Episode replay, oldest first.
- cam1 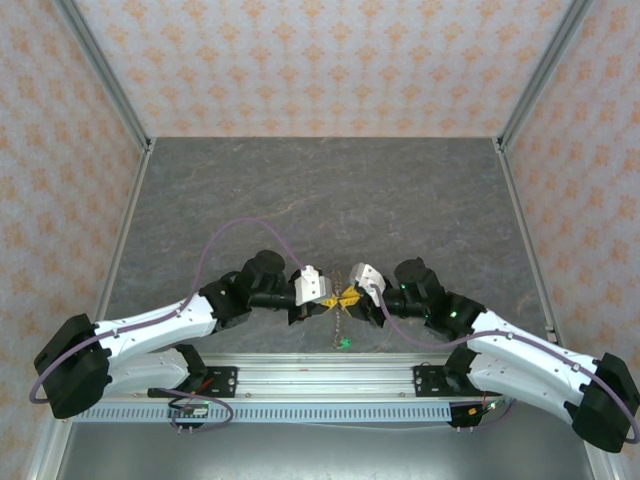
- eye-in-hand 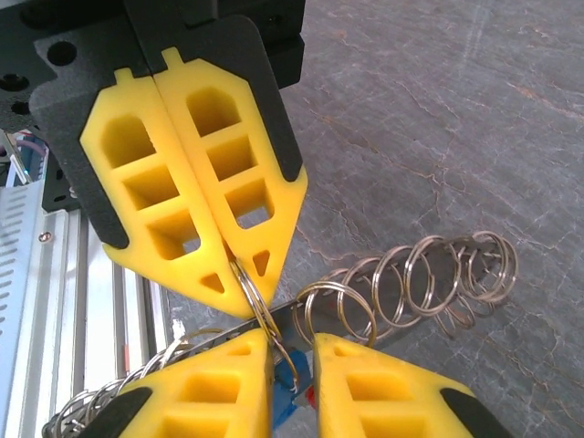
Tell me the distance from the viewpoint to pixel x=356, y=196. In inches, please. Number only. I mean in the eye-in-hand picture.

12.2

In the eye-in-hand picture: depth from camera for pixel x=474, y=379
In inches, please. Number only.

8.5

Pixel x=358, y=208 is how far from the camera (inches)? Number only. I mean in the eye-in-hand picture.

11.9

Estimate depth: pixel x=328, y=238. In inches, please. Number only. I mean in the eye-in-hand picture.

11.3

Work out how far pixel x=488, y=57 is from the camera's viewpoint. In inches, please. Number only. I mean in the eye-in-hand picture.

16.3

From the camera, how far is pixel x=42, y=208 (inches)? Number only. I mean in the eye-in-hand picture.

13.3

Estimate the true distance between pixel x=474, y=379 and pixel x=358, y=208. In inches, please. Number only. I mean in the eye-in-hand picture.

5.8

